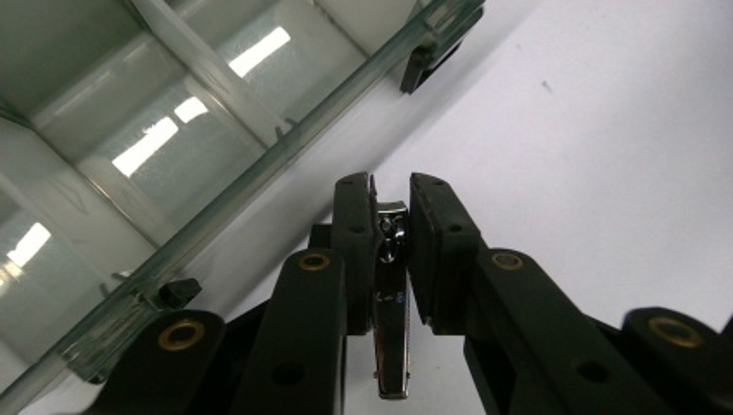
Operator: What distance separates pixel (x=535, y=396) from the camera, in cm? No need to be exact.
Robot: About 5 centimetres from the camera.
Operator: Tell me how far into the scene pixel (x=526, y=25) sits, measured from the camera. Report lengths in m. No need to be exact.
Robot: Roughly 0.15 metres from the viewpoint.
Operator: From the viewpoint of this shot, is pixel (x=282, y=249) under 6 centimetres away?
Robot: no
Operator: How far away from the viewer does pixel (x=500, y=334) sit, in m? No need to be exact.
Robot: Roughly 0.06 metres from the viewpoint.
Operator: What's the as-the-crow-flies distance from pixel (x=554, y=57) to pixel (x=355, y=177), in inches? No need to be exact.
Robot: Best guess: 4 inches.
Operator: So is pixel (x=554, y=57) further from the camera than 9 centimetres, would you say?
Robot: yes
